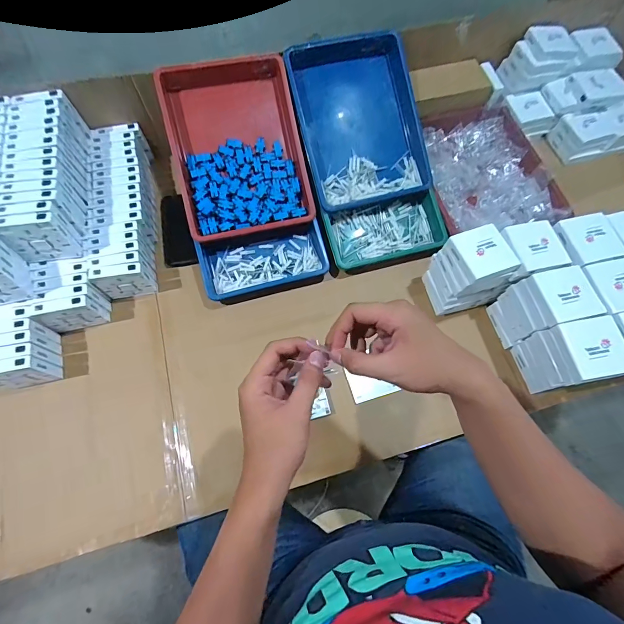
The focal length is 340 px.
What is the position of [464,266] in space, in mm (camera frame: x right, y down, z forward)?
(246, -74, 558)

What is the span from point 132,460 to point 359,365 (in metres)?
0.463

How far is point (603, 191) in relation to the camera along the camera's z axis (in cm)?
79.8

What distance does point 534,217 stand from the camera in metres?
0.704

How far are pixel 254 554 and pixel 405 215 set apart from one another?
638mm

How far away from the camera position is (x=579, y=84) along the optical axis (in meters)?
0.737

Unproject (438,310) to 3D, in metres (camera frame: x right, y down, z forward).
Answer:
(0.243, -0.003, 0.665)

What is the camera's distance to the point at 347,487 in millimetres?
1222

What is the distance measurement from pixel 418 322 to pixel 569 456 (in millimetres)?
1523

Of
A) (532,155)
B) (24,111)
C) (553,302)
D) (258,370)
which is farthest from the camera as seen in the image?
(532,155)

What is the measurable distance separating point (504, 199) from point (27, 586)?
1685 millimetres

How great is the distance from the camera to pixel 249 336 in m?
0.684

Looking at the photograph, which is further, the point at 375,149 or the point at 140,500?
the point at 375,149

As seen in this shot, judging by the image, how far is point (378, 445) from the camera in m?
0.587

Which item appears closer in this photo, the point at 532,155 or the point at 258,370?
the point at 258,370

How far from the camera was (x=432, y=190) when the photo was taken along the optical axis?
2.304 feet

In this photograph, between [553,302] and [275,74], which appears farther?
[275,74]

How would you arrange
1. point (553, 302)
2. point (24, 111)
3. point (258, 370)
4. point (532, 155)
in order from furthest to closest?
point (532, 155), point (24, 111), point (553, 302), point (258, 370)

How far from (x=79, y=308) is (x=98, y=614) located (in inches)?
41.87

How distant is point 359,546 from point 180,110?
750mm

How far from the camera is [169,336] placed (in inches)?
25.25

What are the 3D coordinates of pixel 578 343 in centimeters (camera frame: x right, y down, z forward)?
(39.2, 4.6, 50.6)

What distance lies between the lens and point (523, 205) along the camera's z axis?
71.7 cm
